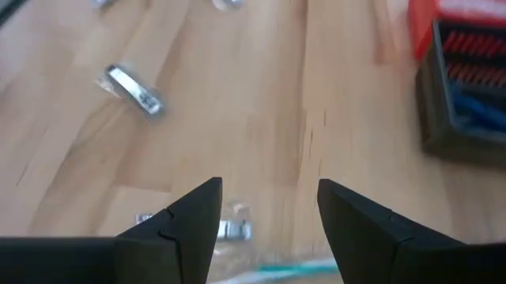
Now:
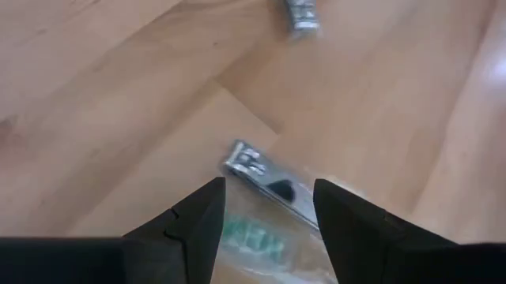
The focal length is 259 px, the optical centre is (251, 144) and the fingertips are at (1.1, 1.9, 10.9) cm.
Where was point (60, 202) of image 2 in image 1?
out of view
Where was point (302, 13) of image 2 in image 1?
[148, 101]
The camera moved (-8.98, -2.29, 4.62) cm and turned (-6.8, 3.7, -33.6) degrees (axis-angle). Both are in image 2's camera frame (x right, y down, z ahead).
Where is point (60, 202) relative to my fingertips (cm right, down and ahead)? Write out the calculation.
Same point in image 1: out of view, so can't triangulate
Estimated depth: about 10.1 cm
Right of the camera = (x - centre x) * depth / focal length = (60 - 251) * 10.1 / 259 = -7.4 cm
Down from the camera = (y - centre y) * depth / focal length = (202 - 144) * 10.1 / 259 = 2.3 cm
From the fingertips = (right, down, depth) - fingertips = (-7.4, 2.3, 10.1) - (1.1, 1.9, 10.9) = (-8.5, 0.4, -0.8) cm
Would closing now pinch that exact spot? no
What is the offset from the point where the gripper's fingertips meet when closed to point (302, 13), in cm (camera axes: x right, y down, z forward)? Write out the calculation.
Same point in image 1: (148, 101)
Lens distortion: small
With the camera's turn undone = (148, 101) rotated by (6.8, -3.7, 33.6) degrees = (178, 10)
Shift in x = 178 - 302 = -124 px
Pixels from centre = 178 - 251 = -73 px
Depth = (focal length * move right - pixels from centre * move ahead) / shift = (259 * (-8.98) - (-73) * 4.62) / (-124) = (-2325.82 - (-337.26)) / (-124) = -1988.56 / (-124) = 16.0 cm
Right of the camera = (x - centre x) * depth / focal length = (302 - 251) * 16.0 / 259 = 3.2 cm
Down from the camera = (y - centre y) * depth / focal length = (13 - 144) * 16.0 / 259 = -8.1 cm
From the fingertips = (right, down, depth) - fingertips = (3.2, -8.1, 16.0) - (1.1, 1.9, 10.9) = (2.1, -10.0, 5.1) cm
Would closing now pinch that exact spot? no
